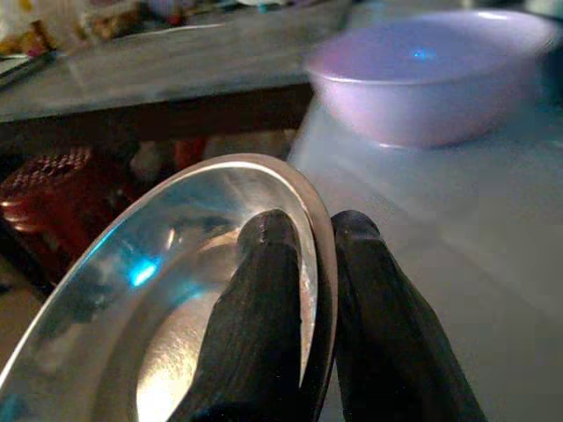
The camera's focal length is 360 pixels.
| further back: point (362, 192) or point (339, 311) | point (362, 192) |
| lens-to-point (88, 163) distance | 90.3 cm |
| point (54, 408) distance from viewpoint | 14.0 cm |
| point (8, 189) distance from lens | 89.9 cm |
| point (41, 164) depth value | 94.3 cm |
